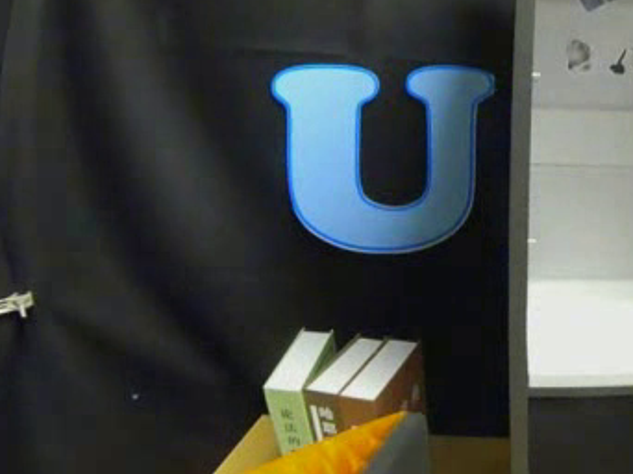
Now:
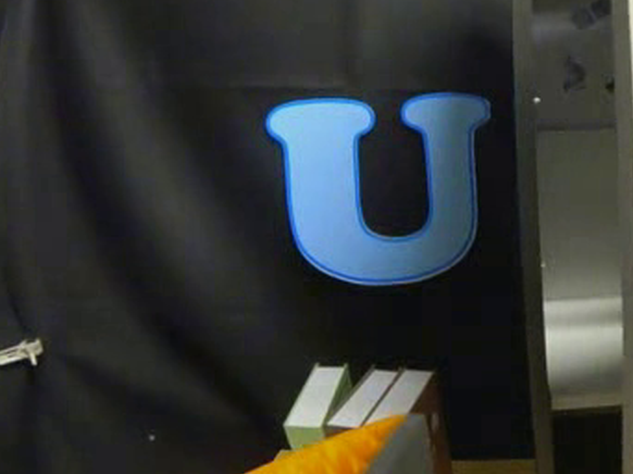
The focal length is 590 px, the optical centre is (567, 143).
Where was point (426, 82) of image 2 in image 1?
[432, 53]
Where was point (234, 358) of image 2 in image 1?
[221, 319]
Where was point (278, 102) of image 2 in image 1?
[285, 66]
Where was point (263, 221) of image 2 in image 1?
[262, 184]
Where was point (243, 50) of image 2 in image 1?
[253, 14]
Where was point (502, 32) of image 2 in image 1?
[506, 8]
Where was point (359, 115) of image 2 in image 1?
[365, 83]
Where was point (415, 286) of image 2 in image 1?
[407, 256]
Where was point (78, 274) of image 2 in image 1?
[74, 229]
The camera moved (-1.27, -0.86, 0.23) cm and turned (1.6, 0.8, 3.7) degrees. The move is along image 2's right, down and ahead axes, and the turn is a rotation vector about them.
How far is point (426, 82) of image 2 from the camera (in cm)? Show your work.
Same point in image 1: (432, 53)
Lens distortion: too large to triangulate
Depth by eye ≈ 85.2 cm
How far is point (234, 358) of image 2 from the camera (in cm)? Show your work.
Same point in image 1: (221, 319)
Lens distortion: too large to triangulate
Depth by eye ≈ 76.0 cm
